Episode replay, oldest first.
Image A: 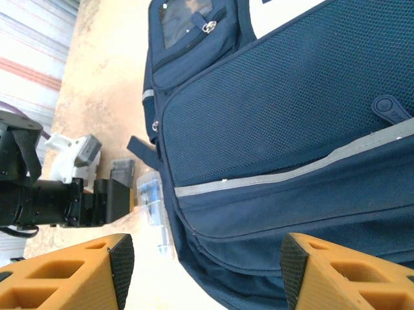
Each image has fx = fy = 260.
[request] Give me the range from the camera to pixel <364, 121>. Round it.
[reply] The distance from the camera to pixel <364, 121> is 16 cm.
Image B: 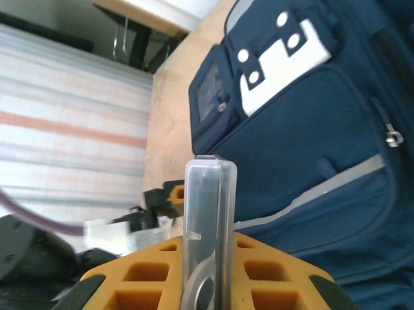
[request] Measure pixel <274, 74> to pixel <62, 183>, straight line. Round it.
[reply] Pixel <62, 183> lies at a distance from pixel <274, 74> of about 73 cm.
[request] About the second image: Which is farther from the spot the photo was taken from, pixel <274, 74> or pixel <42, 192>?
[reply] Of pixel <274, 74> and pixel <42, 192>, the more remote from the camera is pixel <42, 192>.
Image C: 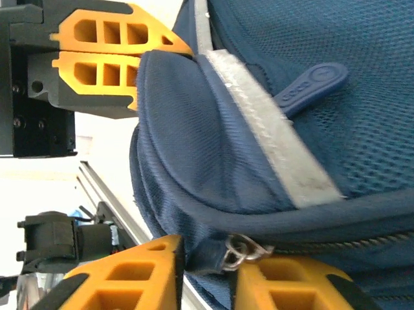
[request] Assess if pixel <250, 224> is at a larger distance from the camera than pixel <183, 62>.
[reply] No.
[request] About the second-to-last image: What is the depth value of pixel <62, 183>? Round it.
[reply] Pixel <62, 183> is at a depth of 77 cm.
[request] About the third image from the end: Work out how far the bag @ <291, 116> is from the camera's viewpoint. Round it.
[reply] The bag @ <291, 116> has a depth from the camera of 19 cm.
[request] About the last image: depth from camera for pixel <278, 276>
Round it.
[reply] Pixel <278, 276> sits 7 cm from the camera.
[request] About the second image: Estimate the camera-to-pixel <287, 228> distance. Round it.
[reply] Seen from the camera, pixel <287, 228> lies at a depth of 24 cm.
